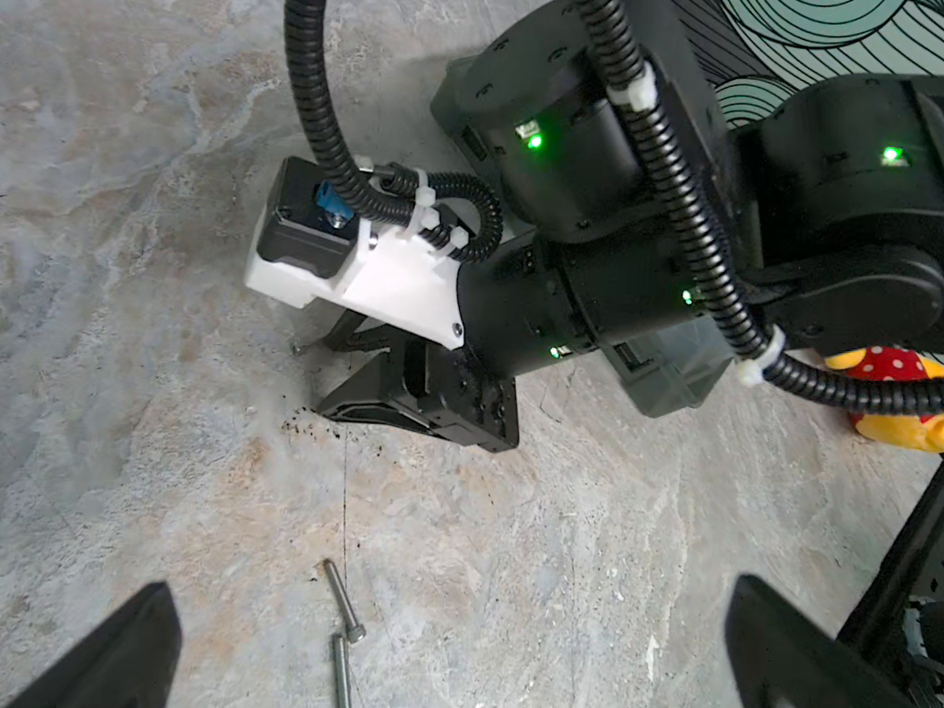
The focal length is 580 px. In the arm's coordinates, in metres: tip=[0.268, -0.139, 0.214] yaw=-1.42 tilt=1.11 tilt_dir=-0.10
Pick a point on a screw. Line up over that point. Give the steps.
Screw: pixel (339, 590)
Spot straight below the gripper: (239, 644)
Gap right in the image ≈ 0.043 m
Gap up in the image ≈ 0.021 m
Image right, in the arm's axes = (cos(yaw), sin(yaw)) = (cos(-1.42), sin(-1.42)) = (0.150, -0.989)
Image up, in the arm's axes = (-sin(yaw), cos(yaw)) = (0.989, 0.150)
Move = gap right × image right + gap up × image up = 0.043 × (0.150, -0.989) + 0.021 × (0.989, 0.150) = (0.027, -0.039) m
Target = tip + move = (0.268, -0.139) + (0.027, -0.039) = (0.295, -0.178) m
Length of the move = √(0.027² + (-0.039)²) = 0.047 m
Lined up before the move (within 0.02 m)? 0.047 ≥ 0.02, so no
